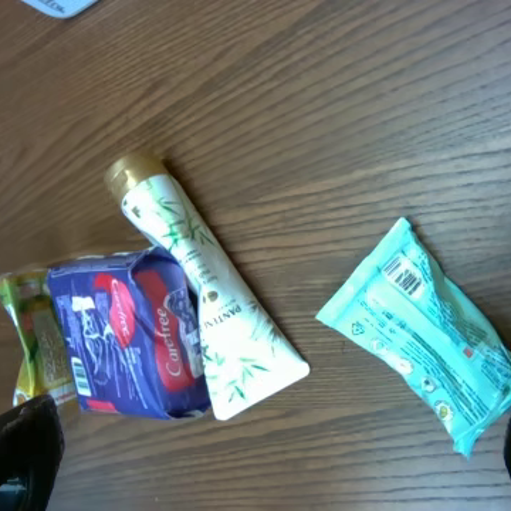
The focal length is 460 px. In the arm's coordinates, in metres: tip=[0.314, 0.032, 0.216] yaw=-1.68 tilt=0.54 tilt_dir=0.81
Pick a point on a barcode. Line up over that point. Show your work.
Barcode: pixel (402, 277)
Where the gripper would land: (428, 279)
Error right in the image ~ -0.015 m
Error up in the image ~ -0.001 m
Image right, in the arm's axes = (cos(yaw), sin(yaw)) = (cos(-1.68), sin(-1.68)) = (-0.109, -0.994)
Image up, in the arm's axes = (-sin(yaw), cos(yaw)) = (0.994, -0.109)
Move = error right * image right + error up * image up = -0.015 * (-0.109, -0.994) + (-0.001) * (0.994, -0.109) = (0.001, 0.015) m
Target = tip + move = (0.314, 0.032) + (0.001, 0.015) = (0.315, 0.047) m
Distance to move = sqrt(0.001**2 + 0.015**2) = 0.015 m
Already lined up (within 0.02 m)? 0.015 < 0.02, so yes
